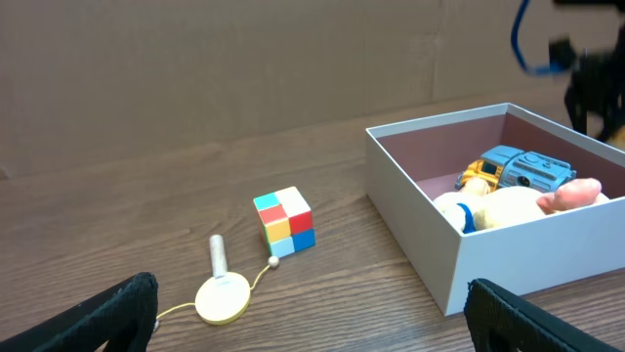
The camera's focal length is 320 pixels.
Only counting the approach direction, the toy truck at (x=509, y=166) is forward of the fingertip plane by 22.5 cm.
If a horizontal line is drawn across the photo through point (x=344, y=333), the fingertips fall above it.
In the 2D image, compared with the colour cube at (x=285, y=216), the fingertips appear lower.
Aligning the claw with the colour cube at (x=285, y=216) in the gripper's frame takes 2.7 cm to the left and 10.1 cm down.
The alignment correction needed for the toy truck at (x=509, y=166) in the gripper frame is 20.1 cm to the right and 6.0 cm down.
